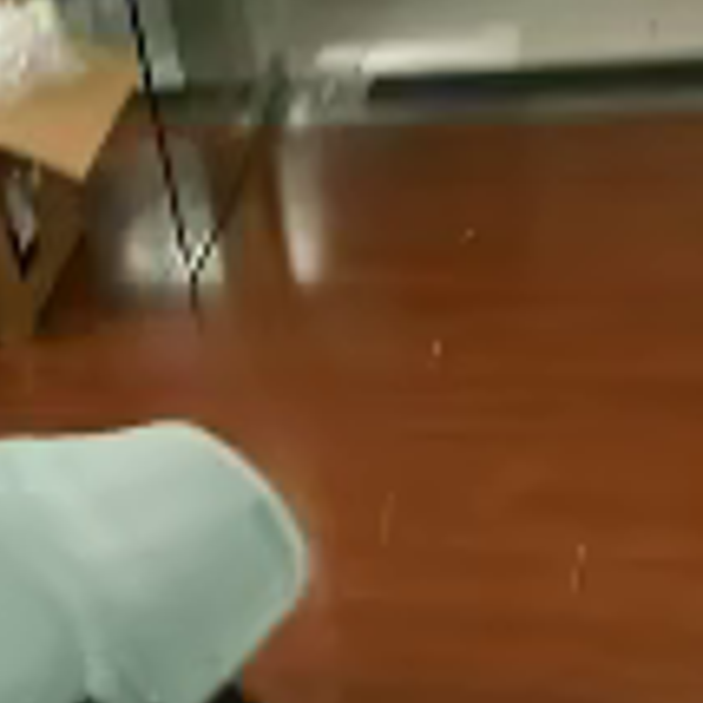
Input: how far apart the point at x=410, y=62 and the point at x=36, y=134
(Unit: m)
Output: approx. 0.80 metres
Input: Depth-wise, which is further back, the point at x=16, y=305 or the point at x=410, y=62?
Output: the point at x=410, y=62
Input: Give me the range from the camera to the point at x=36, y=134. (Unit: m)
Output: approx. 2.11 metres
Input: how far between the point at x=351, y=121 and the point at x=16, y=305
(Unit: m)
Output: approx. 0.70 metres
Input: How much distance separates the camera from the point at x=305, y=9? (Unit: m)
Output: approx. 2.64 metres
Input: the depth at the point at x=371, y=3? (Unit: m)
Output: approx. 2.62 metres
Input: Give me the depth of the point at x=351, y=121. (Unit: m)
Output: approx. 2.56 metres
